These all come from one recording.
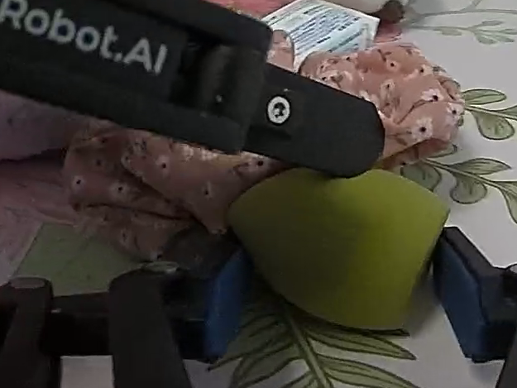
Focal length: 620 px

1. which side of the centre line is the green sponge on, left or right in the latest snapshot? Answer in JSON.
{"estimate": "right"}
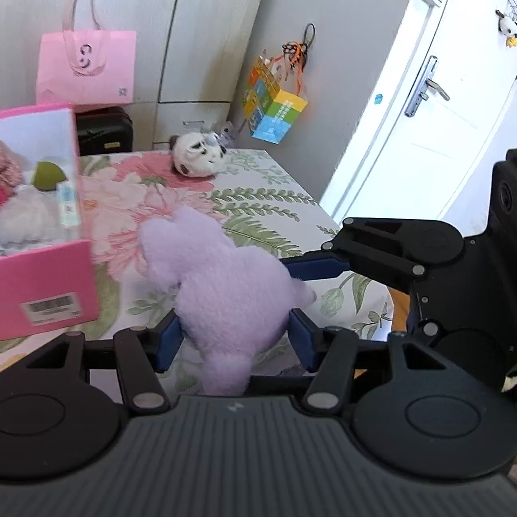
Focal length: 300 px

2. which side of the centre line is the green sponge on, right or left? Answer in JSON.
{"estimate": "left"}
